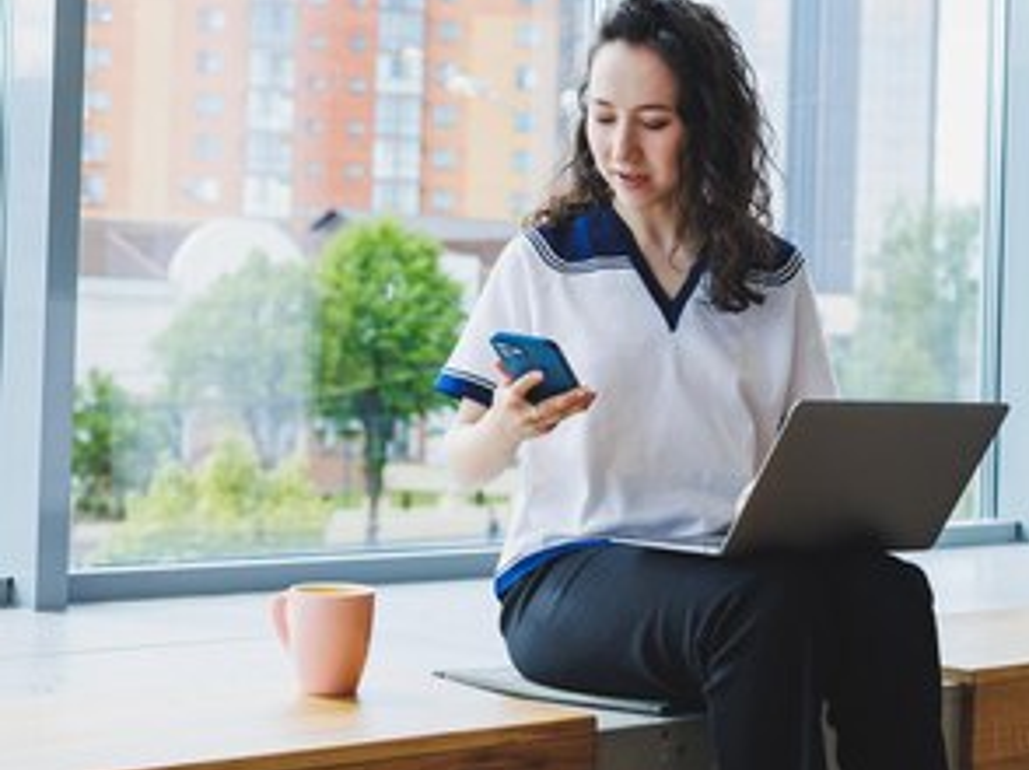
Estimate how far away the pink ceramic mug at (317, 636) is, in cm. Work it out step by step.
Edges: (323, 584), (323, 702)
Actual span ~ 12.5 cm
Apparent span = 702 - 584 = 118 px
Focal length ~ 2180 px
Distance from the camera = focal length * actual span / apparent span = 2180 * 12.5 / 118 = 230.9 cm
